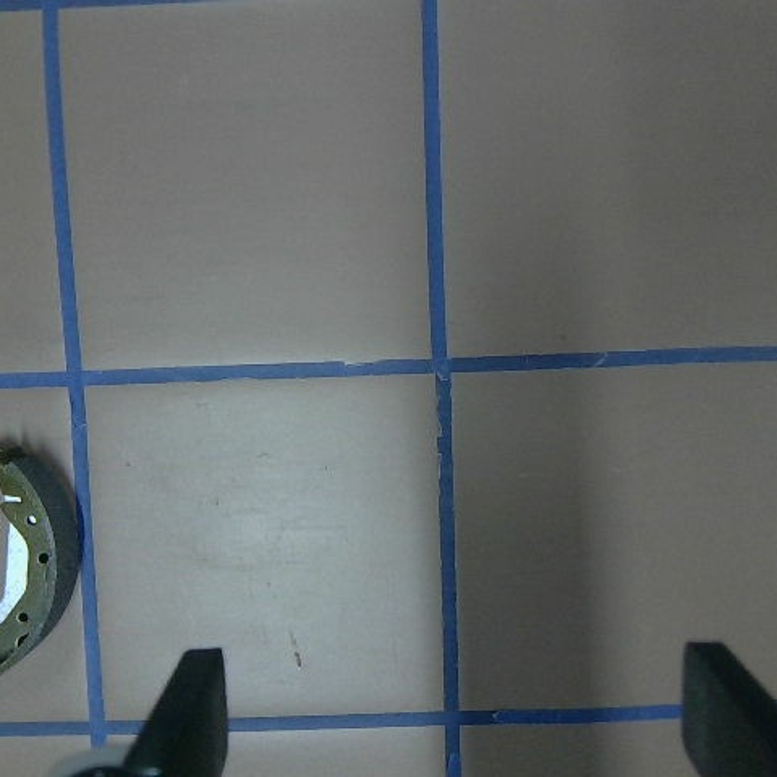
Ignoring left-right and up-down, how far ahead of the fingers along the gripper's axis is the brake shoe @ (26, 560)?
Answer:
Roughly 319 millimeters.
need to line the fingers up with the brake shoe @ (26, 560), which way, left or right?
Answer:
Left.
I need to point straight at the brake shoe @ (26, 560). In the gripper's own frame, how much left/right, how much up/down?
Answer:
Left 253 millimeters, down 90 millimeters.
